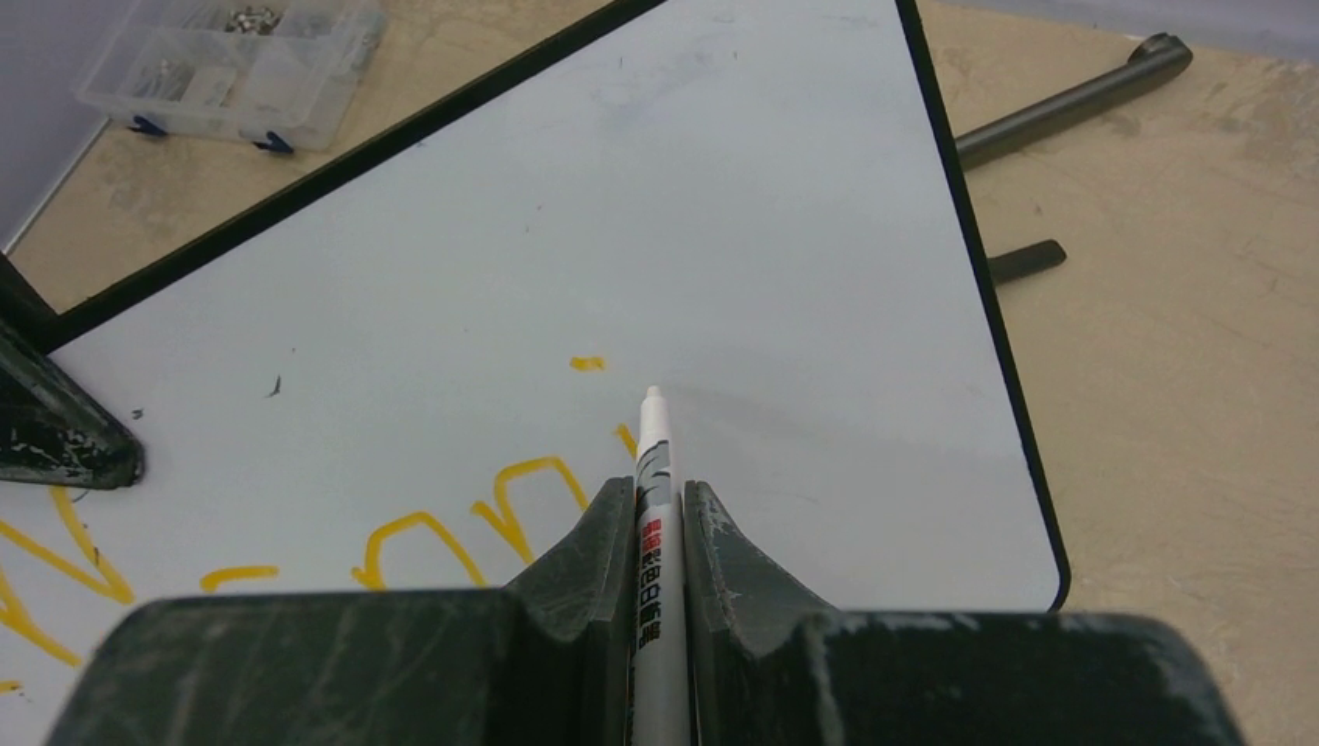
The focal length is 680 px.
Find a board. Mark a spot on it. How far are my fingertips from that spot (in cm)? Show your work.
Where the fingertips would meet: at (663, 502), depth ≈ 14.8 cm
Board: at (680, 224), depth ≈ 18.7 cm
Forward = object depth − fingertip depth = 18.7 − 14.8 = 3.9 cm
Right of the fingertips ≈ 0.4 cm
Down from the fingertips ≈ -7.0 cm
Total distance = √(forward² + right² + down²) = √(3.9² + 0.4² + (-7.0)²) = 8.0 cm
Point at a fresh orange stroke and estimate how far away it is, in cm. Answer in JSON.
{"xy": [258, 571], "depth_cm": 18.0}
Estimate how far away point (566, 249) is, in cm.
18.0
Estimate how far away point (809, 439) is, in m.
0.22
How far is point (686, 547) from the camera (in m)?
0.10
